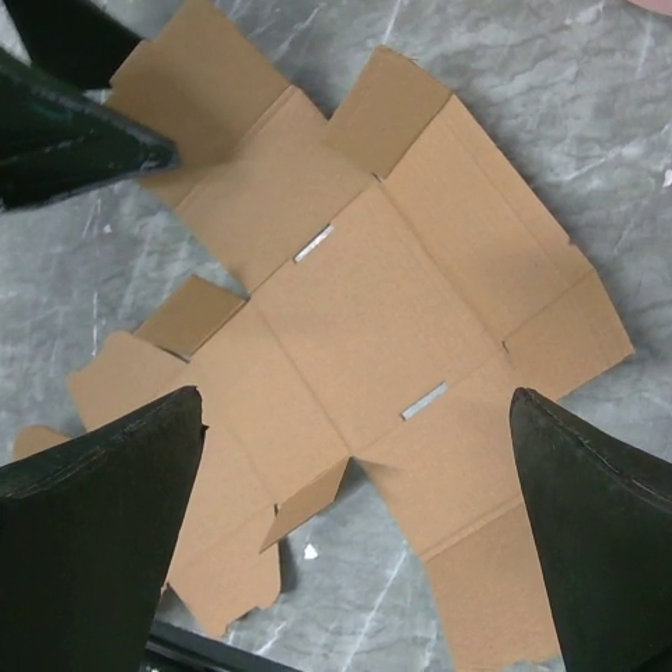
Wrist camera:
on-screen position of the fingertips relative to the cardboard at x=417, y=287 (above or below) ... below
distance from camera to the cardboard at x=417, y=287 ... 284 millimetres
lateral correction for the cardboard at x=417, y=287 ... right 27 millimetres
